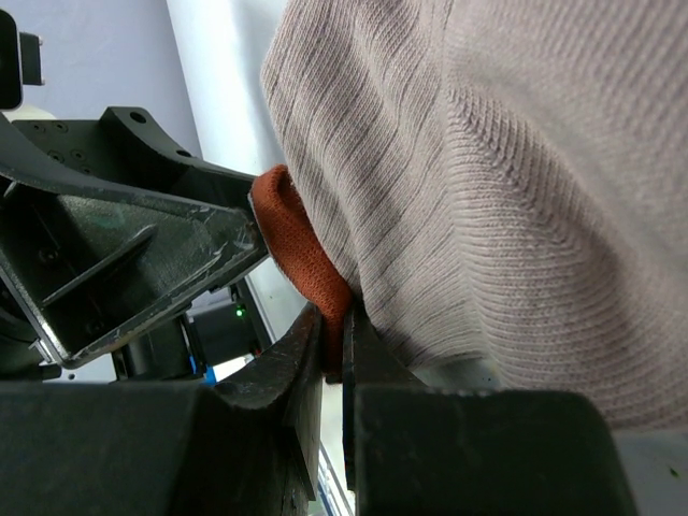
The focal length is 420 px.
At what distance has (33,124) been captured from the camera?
17.7 centimetres

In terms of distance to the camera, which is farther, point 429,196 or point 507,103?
point 429,196

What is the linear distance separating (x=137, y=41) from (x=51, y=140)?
0.430 m

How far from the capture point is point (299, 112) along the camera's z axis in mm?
102

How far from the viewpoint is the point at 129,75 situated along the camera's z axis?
54.1 cm

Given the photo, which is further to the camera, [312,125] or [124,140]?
[124,140]

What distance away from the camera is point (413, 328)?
0.343 feet

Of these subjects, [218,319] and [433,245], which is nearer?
[433,245]

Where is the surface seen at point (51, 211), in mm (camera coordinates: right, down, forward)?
(-108, -16, 149)

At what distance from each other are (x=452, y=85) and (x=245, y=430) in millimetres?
58

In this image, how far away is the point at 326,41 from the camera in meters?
0.089

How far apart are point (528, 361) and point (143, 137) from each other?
0.191 meters

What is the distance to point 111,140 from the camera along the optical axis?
0.197 m

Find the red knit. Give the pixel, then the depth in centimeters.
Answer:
[296,253], 12.9 centimeters

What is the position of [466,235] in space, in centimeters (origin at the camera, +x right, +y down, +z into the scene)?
(2.0, -0.3, 7.3)

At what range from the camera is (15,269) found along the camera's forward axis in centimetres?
14.1

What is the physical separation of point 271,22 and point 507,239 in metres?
0.130

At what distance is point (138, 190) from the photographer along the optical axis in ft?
0.448
